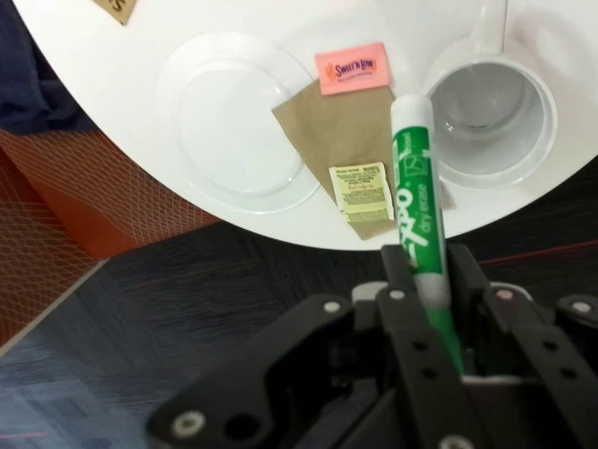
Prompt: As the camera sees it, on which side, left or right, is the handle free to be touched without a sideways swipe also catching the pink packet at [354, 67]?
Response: Right

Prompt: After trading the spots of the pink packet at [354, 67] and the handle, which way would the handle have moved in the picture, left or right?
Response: Left

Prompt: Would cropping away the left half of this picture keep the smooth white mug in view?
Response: Yes

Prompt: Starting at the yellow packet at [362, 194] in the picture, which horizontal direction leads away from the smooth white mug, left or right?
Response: Left

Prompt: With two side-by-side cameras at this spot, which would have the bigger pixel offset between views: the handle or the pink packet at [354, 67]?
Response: The handle

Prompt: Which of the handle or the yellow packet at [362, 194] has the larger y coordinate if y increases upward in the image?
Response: The handle

